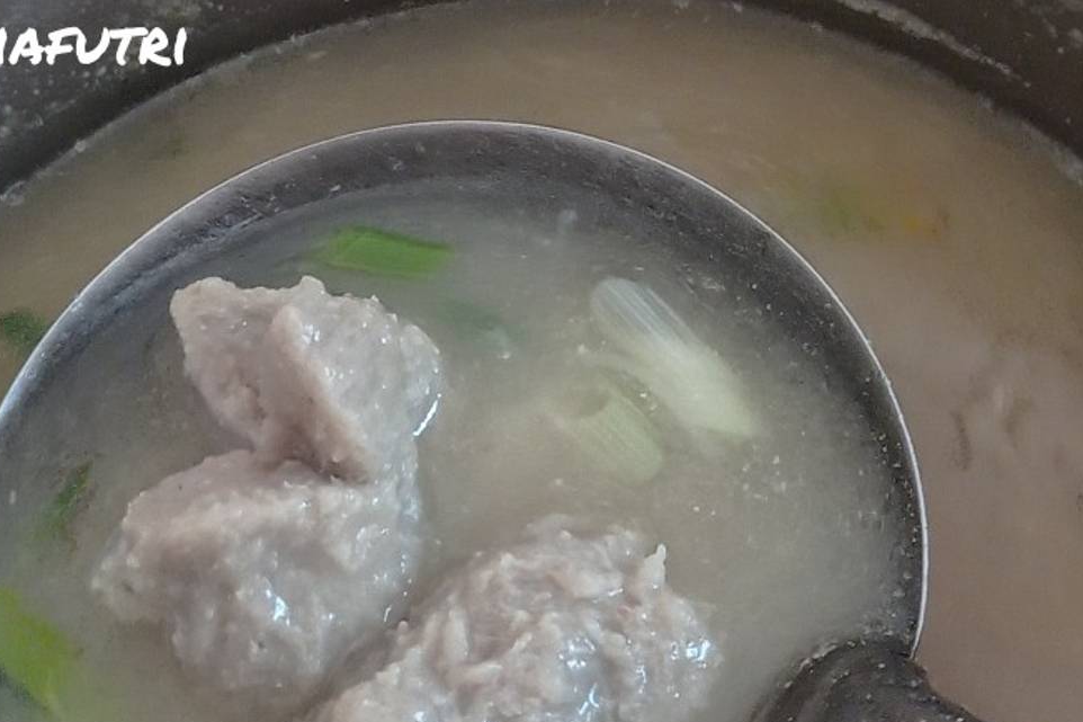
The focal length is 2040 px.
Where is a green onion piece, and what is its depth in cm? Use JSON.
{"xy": [672, 361], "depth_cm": 20.0}
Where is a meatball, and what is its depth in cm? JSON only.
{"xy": [494, 711], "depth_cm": 18.1}
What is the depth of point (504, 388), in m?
0.200
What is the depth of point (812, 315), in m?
0.198
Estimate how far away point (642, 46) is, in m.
0.232
